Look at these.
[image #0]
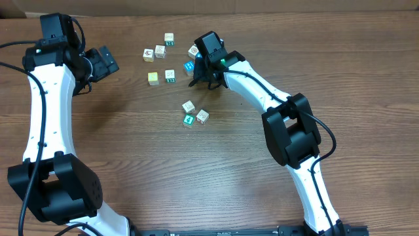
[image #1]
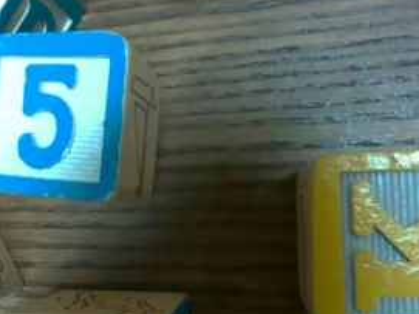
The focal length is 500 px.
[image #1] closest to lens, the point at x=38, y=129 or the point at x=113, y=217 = point at x=38, y=129
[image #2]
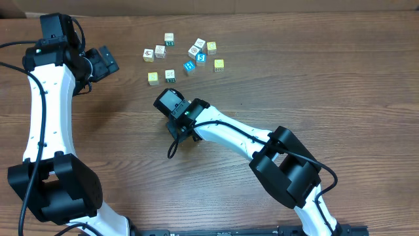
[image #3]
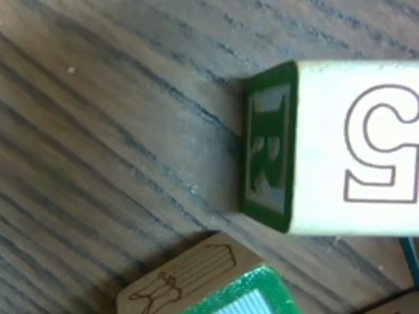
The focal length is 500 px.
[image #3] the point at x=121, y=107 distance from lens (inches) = 4.4
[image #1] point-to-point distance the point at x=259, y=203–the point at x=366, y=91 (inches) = 1.2
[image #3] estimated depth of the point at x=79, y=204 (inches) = 4.3
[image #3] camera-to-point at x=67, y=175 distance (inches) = 4.3
